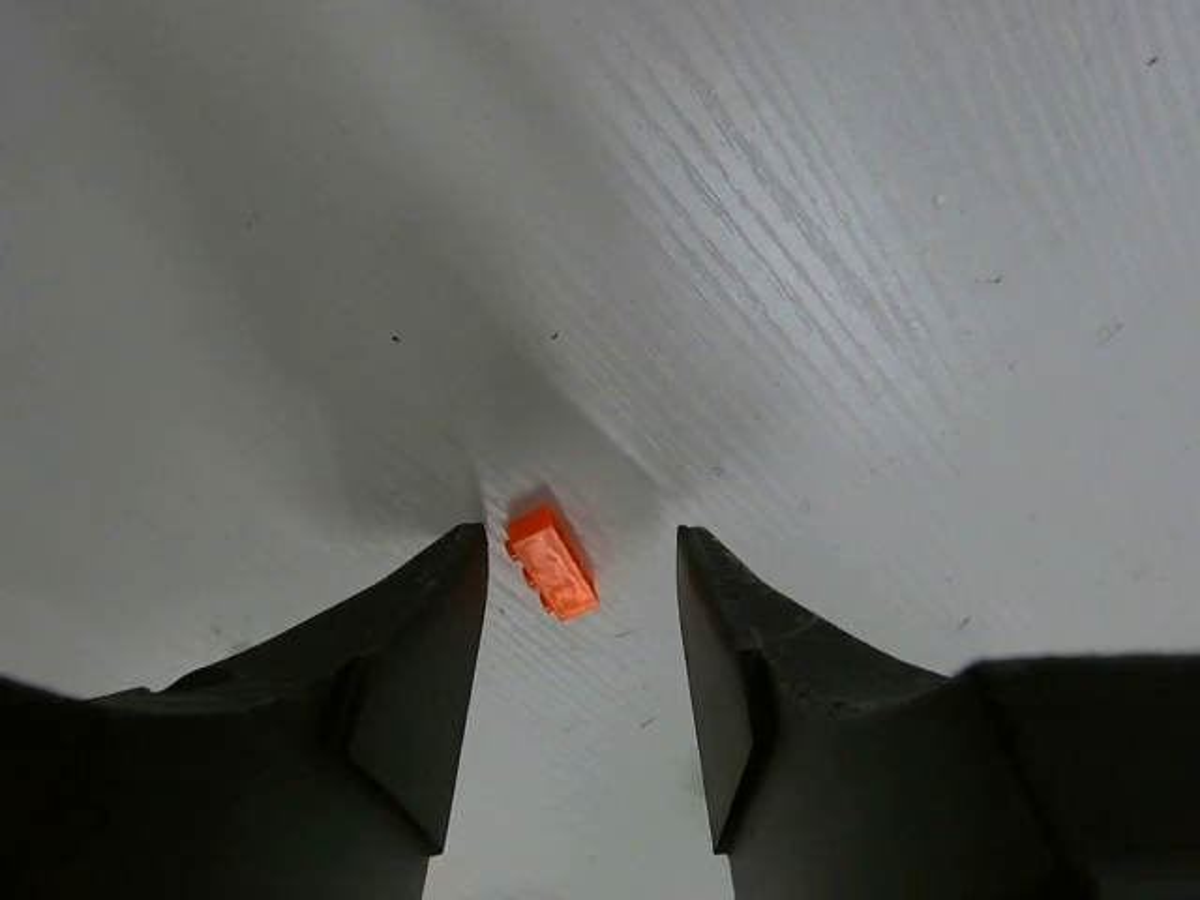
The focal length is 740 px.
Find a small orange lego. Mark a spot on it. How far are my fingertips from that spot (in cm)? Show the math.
Where the fingertips would meet: at (576, 540), depth: about 14.9 cm
Small orange lego: at (539, 542), depth: about 14.9 cm
Ahead = object depth - fingertip depth = 14.9 - 14.9 = 0.0 cm
Right of the fingertips: about -0.8 cm
Down from the fingertips: about 0.0 cm
Total distance = sqrt(ahead^2 + right^2 + down^2) = sqrt(0.0^2 + (-0.8)^2 + 0.0^2) = 0.8 cm
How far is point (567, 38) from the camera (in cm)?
11.4
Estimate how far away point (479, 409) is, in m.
0.140
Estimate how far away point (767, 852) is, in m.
0.074
